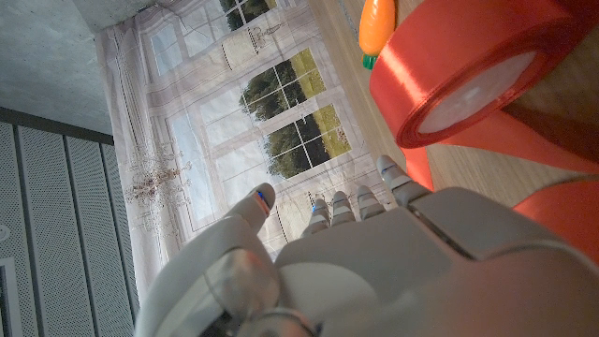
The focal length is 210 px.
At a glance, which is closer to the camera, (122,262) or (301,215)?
(301,215)

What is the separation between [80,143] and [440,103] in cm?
189.4

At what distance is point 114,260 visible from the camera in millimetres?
1239

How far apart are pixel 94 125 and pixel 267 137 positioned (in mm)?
1481

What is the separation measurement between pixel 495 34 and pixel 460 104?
0.151 ft

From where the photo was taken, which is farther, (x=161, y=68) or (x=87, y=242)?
(x=87, y=242)

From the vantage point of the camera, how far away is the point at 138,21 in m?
0.854

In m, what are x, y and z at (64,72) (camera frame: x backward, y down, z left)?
(-1.017, -0.455, 1.126)

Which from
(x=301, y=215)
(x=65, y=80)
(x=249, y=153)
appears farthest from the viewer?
(x=65, y=80)

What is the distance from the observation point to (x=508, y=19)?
85mm

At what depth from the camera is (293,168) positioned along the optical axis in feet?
2.075

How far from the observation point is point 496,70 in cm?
10.5

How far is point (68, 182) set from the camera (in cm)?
119.4

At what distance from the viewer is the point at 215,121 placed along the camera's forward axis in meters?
0.708

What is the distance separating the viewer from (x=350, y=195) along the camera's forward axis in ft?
1.938

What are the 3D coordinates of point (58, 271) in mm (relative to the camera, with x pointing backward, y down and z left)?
(-1021, 441, 1158)

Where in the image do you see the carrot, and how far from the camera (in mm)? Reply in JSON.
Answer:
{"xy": [376, 22], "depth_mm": 233}

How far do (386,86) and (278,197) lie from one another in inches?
20.62
